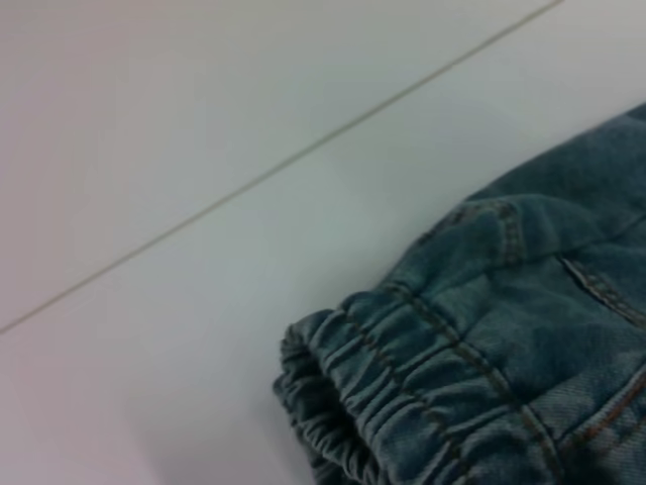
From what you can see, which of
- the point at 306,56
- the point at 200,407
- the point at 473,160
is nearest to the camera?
the point at 200,407

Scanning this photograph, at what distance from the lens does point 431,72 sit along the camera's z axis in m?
0.366

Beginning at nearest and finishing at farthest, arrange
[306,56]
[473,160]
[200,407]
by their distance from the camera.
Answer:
1. [200,407]
2. [473,160]
3. [306,56]

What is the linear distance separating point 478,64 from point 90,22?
0.278 m

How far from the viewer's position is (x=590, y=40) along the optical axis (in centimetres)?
36.2

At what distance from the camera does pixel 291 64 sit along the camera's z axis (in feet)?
1.279

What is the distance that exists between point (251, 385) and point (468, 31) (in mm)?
256

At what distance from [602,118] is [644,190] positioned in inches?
2.14

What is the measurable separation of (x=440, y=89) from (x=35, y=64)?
0.277m

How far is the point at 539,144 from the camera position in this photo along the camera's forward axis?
32.2 centimetres

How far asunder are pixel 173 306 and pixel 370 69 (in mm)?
189

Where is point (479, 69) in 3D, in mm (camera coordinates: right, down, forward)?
(96, -103, 362)

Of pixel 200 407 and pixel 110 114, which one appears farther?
pixel 110 114

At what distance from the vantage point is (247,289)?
293mm

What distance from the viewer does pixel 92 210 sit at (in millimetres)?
338

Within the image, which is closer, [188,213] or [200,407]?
[200,407]

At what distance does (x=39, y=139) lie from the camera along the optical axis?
0.379m

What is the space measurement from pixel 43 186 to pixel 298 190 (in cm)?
14.9

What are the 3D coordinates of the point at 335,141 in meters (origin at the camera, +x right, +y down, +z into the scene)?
(0.011, -0.058, 0.343)

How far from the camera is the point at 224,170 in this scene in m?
0.342

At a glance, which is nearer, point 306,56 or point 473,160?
point 473,160

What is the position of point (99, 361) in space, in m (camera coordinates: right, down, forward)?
(-0.098, 0.052, 0.281)

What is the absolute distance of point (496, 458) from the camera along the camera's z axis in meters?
0.213
